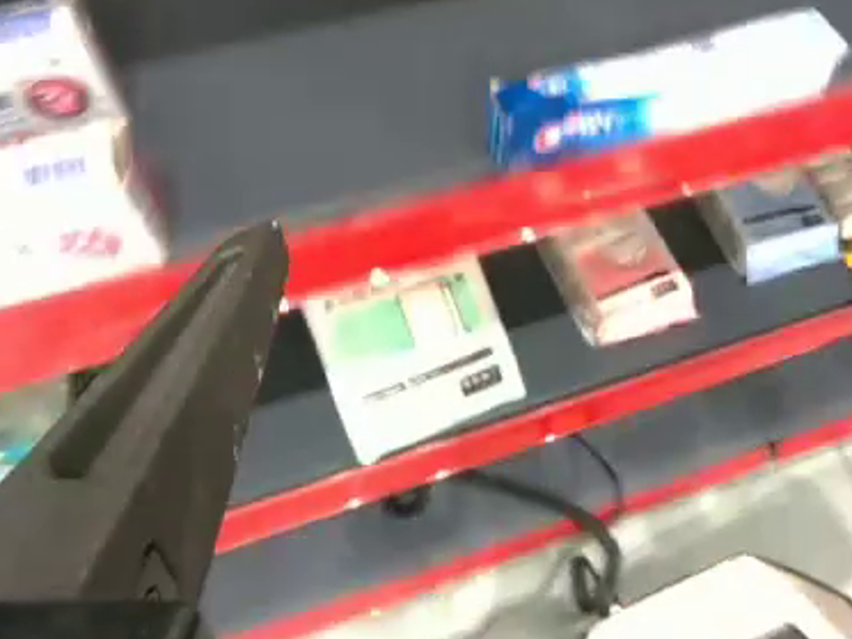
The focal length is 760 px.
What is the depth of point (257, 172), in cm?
39.1
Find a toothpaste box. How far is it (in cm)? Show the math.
Pixel: (601, 104)
Endpoints: (491, 130), (845, 46)
Span in pixels = √((845 - 491)² + (130 - 46)²) = 364 px
Real span ≈ 19.5 cm
Depth = focal length · real span / span in pixels = 760 · 19.5 / 364 = 40.7 cm
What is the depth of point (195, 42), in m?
0.44
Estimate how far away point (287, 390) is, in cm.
73.9
